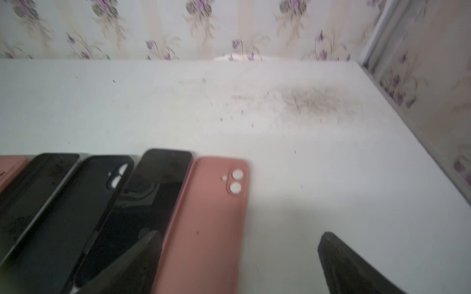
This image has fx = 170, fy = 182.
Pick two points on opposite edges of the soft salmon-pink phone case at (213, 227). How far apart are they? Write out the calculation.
Real size ≈ 7.8 cm
Edge pixels: (170, 223), (243, 231)
Size in pixels = √((243 - 170)² + (231 - 223)²) = 73 px
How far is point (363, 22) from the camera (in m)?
0.384
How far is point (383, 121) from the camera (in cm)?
26.5
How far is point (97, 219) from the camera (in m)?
0.181
